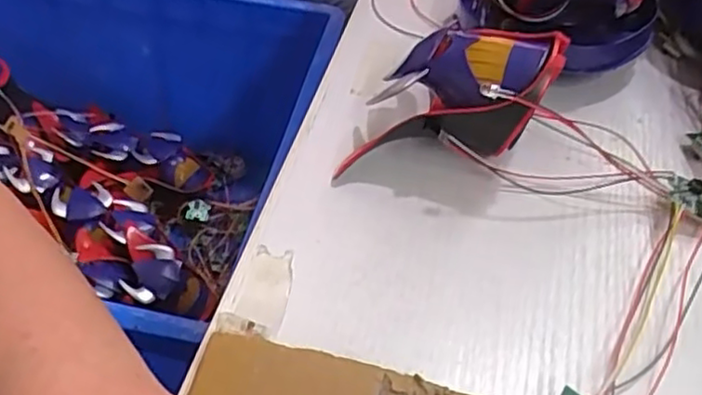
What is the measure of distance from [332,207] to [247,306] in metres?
0.066

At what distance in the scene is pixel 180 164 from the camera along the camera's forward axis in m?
0.781

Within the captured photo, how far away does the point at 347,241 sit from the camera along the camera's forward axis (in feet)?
0.983

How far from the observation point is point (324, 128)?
0.356 m

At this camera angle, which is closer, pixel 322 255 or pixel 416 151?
pixel 322 255

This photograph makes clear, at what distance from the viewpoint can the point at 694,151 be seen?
0.352 metres

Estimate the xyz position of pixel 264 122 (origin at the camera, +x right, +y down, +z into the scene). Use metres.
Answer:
(-0.104, -0.090, 0.821)

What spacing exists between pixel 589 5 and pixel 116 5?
1.800 ft

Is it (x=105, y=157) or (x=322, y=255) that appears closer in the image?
(x=322, y=255)

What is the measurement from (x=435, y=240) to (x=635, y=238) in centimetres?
9.1

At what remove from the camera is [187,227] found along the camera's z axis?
771 mm

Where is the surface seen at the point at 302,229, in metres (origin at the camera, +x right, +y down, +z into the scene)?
(-0.021, 0.014, 0.300)

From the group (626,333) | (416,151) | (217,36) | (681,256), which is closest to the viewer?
(626,333)

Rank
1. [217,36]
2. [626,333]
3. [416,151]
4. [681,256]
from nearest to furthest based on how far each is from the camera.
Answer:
1. [626,333]
2. [681,256]
3. [416,151]
4. [217,36]

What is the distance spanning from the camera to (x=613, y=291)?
11.38 inches

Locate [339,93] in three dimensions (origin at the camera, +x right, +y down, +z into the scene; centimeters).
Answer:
(-0.6, -5.7, 37.5)

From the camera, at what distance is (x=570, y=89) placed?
0.391 meters

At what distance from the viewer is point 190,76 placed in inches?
31.40

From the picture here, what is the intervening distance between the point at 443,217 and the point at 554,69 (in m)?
0.081

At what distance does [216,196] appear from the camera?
80.7 centimetres

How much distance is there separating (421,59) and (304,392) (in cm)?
16.4

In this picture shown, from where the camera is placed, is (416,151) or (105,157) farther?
(105,157)

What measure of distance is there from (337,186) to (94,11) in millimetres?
557
